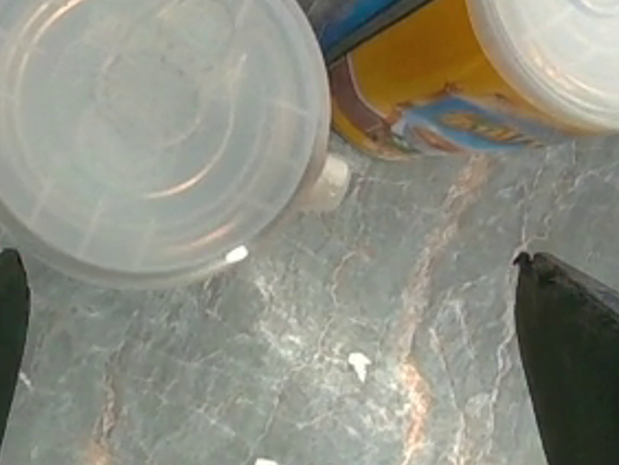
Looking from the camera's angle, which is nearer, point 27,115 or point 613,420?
point 613,420

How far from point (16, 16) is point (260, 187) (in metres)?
0.05

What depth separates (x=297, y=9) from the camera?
0.502 ft

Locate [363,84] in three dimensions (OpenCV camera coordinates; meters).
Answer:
(0.015, -0.043, 0.247)

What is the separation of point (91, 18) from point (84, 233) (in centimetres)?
3.7

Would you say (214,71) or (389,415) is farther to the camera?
(389,415)

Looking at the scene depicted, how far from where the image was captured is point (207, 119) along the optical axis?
0.15m

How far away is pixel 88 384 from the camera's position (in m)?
0.28

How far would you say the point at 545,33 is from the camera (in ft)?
0.55

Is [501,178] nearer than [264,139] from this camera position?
No

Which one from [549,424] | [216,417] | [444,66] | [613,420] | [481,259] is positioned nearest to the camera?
[613,420]

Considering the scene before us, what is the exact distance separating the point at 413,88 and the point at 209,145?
0.276ft

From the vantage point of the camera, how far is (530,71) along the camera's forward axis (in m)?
0.17

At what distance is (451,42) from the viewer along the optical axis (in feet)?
0.61

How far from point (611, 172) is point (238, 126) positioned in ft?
0.72

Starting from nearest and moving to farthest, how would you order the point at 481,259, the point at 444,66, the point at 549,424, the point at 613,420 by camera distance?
the point at 613,420 < the point at 549,424 < the point at 444,66 < the point at 481,259

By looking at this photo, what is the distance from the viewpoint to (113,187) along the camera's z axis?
14.5cm

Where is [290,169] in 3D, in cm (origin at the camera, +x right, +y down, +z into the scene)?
(-0.3, -1.1, 15.3)

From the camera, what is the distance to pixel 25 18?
140 mm

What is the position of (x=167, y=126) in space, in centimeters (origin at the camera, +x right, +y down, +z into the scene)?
(-2.4, -1.8, 14.7)

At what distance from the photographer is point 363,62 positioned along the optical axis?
9.45 inches

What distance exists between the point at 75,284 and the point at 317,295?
0.08 metres

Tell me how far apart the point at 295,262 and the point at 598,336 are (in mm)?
190
